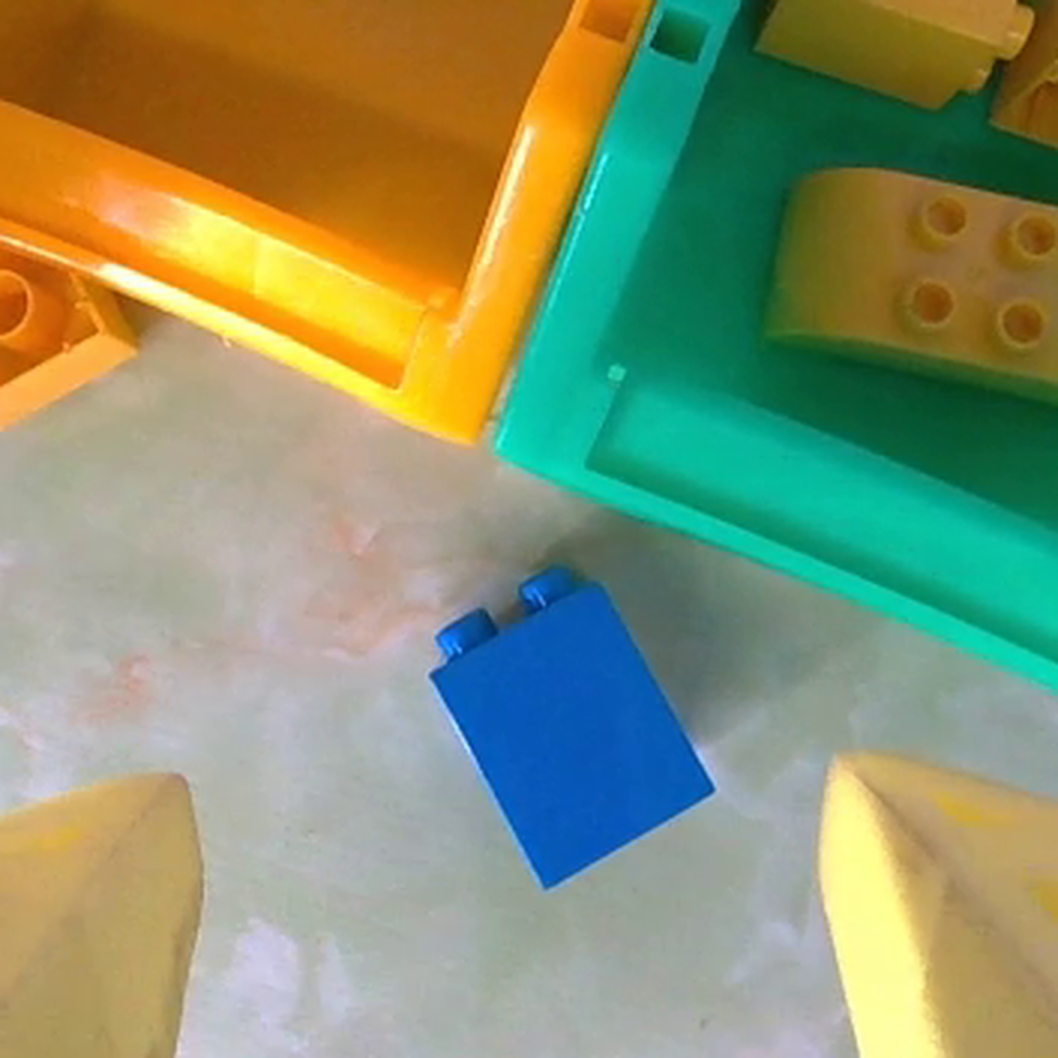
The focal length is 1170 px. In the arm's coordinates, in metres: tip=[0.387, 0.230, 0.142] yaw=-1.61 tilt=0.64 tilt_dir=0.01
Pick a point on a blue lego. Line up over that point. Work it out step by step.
Blue lego: pixel (579, 747)
Going straight down, the gripper lands at: (527, 709)
Error right in the picture ~ 0.008 m
Error up in the picture ~ -0.007 m
Picture right, in the arm's axes = (cos(yaw), sin(yaw)) = (cos(-1.61), sin(-1.61)) = (-0.039, -0.999)
Picture up, in the arm's axes = (-sin(yaw), cos(yaw)) = (0.999, -0.039)
Move = error right * picture right + error up * picture up = 0.008 * (-0.039, -0.999) + (-0.007) * (0.999, -0.039) = (-0.007, -0.008) m
New position = tip + move = (0.387, 0.230) + (-0.007, -0.008) = (0.380, 0.222) m
Length of the move = sqrt((-0.007)**2 + (-0.008)**2) = 0.011 m
Lined up already (within 0.02 m)? 0.011 < 0.02, so yes
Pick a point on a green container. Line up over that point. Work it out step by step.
Green container: pixel (1053, 582)
Going straight down, the gripper lands at: (527, 709)
Error right in the picture ~ 0.082 m
Error up in the picture ~ 0.017 m
Picture right, in the arm's axes = (cos(yaw), sin(yaw)) = (cos(-1.61), sin(-1.61)) = (-0.039, -0.999)
Picture up, in the arm's axes = (-sin(yaw), cos(yaw)) = (0.999, -0.039)
Move = error right * picture right + error up * picture up = 0.082 * (-0.039, -0.999) + 0.017 * (0.999, -0.039) = (0.014, -0.083) m
New position = tip + move = (0.387, 0.230) + (0.014, -0.083) = (0.401, 0.147) m
Length of the move = sqrt(0.014**2 + (-0.083)**2) = 0.084 m
Lined up already (within 0.02 m)? 0.084 >= 0.02, so no
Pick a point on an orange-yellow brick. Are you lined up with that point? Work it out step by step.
Orange-yellow brick: pixel (906, 271)
Going straight down, the gripper lands at: (527, 709)
Error right in the picture ~ 0.069 m
Error up in the picture ~ 0.072 m
Picture right, in the arm's axes = (cos(yaw), sin(yaw)) = (cos(-1.61), sin(-1.61)) = (-0.039, -0.999)
Picture up, in the arm's axes = (-sin(yaw), cos(yaw)) = (0.999, -0.039)
Move = error right * picture right + error up * picture up = 0.069 * (-0.039, -0.999) + 0.072 * (0.999, -0.039) = (0.069, -0.072) m
New position = tip + move = (0.387, 0.230) + (0.069, -0.072) = (0.456, 0.158) m
Length of the move = sqrt(0.069**2 + (-0.072)**2) = 0.100 m
Lined up (within 0.02 m)? 0.100 >= 0.02, so no
